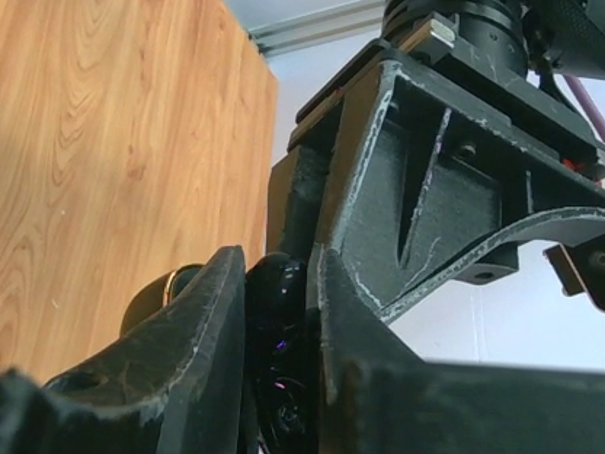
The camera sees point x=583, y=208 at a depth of 7.8in.
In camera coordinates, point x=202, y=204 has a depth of 24.6in.
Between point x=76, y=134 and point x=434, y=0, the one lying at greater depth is point x=76, y=134.
